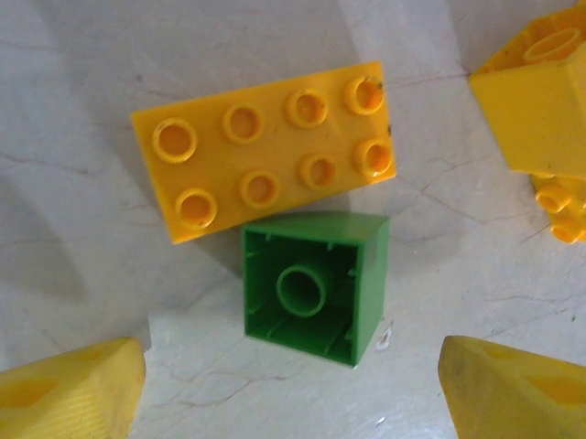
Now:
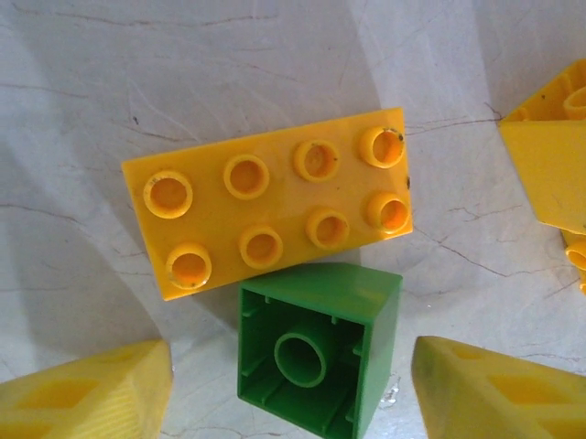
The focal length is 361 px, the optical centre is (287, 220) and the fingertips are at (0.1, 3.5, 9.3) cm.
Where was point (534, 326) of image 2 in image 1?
[512, 270]
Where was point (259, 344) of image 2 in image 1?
[262, 284]
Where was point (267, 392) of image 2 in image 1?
[272, 328]
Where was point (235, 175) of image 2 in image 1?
[234, 122]
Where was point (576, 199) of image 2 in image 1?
[540, 141]
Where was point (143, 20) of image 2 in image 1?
out of view
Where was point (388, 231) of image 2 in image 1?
[374, 173]
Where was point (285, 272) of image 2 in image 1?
[282, 217]
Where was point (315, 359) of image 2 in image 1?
[314, 289]
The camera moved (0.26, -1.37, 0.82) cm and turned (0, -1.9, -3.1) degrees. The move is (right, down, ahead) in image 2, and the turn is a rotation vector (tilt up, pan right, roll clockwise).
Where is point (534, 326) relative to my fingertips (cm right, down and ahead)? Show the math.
Match in image 1: (512, 270)
Lens distortion: small
With the camera's turn undone = (512, 270) rotated by (0, 1.9, 3.1) degrees = (526, 284)
Disparity in y = 284 − 326 = -42 px
Pixels from centre = 284 − 220 = 64 px
Depth = (focal length × move down − pixels from centre × move ahead) ÷ disparity = (361 × (-1.37) − 64 × 0.82) ÷ (-42) = (-494.57 − 52.48) ÷ (-42) = -547.05 ÷ (-42) = 13.0 cm
Right of the camera = (x − centre x) × depth ÷ focal length = (534 − 287) × 13.0 ÷ 361 = 8.9 cm
Down from the camera = (y − centre y) × depth ÷ focal length = (326 − 220) × 13.0 ÷ 361 = 3.8 cm
Offset = (right, down, depth) − fingertips = (8.9, 3.8, 13.0) − (0.1, 3.5, 9.3) = (8.8, 0.3, 3.7) cm
Would the fingertips close on that exact spot? no
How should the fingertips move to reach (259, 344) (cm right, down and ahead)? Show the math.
Match in image 1: (262, 284)
Lens distortion: small
With the camera's turn undone = (262, 284) rotated by (0, 1.9, 3.1) degrees = (271, 283)
Disparity in y = 283 − 344 = -61 px
Pixels from centre = 283 − 220 = 63 px
Depth = (focal length × move down − pixels from centre × move ahead) ÷ disparity = (361 × (-1.37) − 63 × 0.82) ÷ (-61) = (-494.57 − 51.66) ÷ (-61) = -546.23 ÷ (-61) = 9.0 cm
Right of the camera = (x − centre x) × depth ÷ focal length = (259 − 287) × 9.0 ÷ 361 = -0.7 cm
Down from the camera = (y − centre y) × depth ÷ focal length = (344 − 220) × 9.0 ÷ 361 = 3.1 cm
Offset = (right, down, depth) − fingertips = (-0.7, 3.1, 9.0) − (0.1, 3.5, 9.3) = (-0.8, -0.4, -0.3) cm
Would the fingertips close on that exact spot? yes
